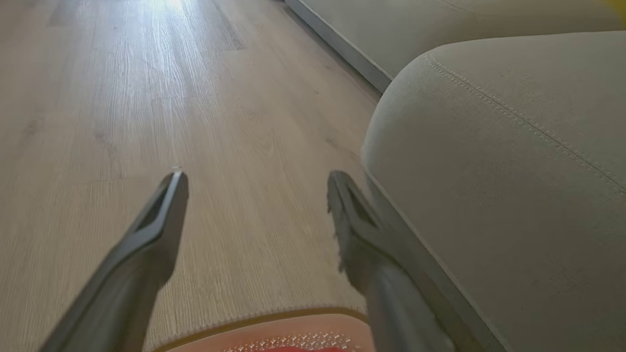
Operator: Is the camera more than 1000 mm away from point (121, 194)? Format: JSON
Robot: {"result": false}
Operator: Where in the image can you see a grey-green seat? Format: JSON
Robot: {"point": [562, 179]}
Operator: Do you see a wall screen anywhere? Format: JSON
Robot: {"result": false}
